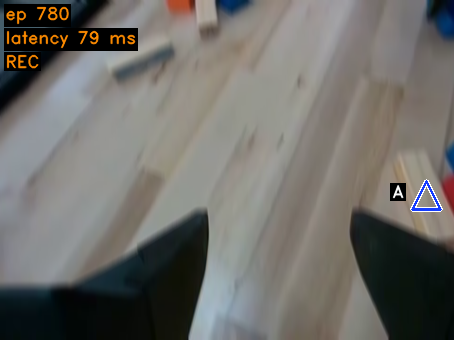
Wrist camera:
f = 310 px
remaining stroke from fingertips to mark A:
120 millimetres
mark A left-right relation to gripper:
right
